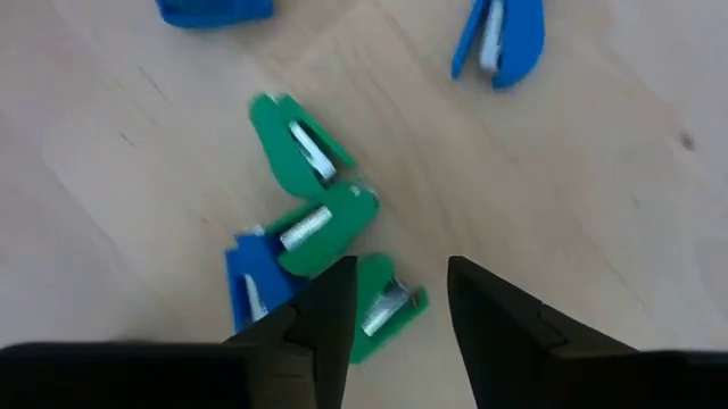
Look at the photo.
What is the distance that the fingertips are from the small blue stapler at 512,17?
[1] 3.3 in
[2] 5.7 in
1

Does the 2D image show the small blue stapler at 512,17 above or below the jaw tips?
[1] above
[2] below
1

